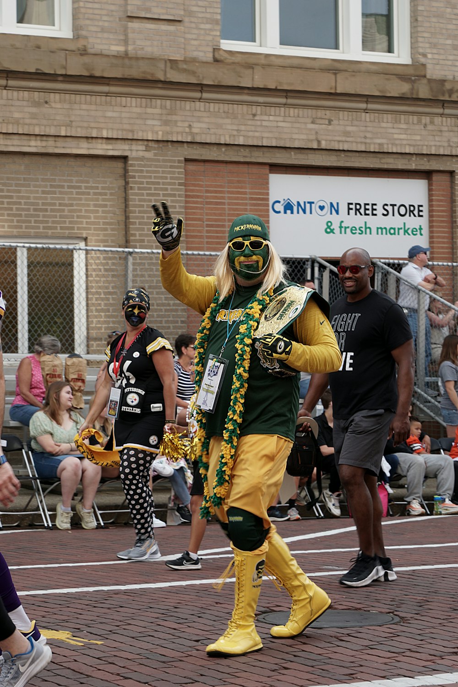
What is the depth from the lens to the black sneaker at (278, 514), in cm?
1194.5
